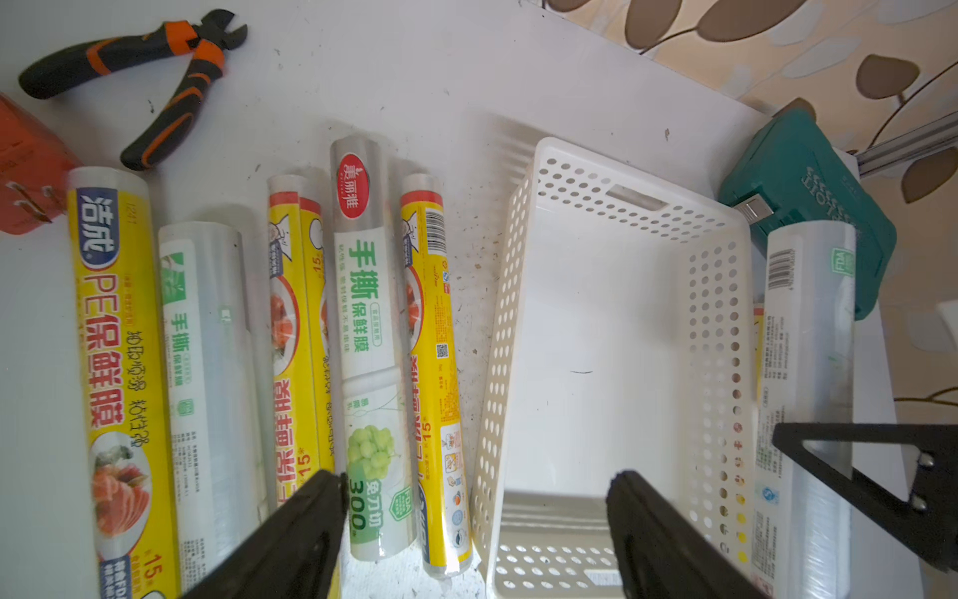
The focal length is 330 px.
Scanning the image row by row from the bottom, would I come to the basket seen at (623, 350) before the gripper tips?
no
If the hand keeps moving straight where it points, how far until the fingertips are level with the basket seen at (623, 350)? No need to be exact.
24 centimetres
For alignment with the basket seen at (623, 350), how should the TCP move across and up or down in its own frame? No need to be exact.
right 16 centimetres and down 13 centimetres
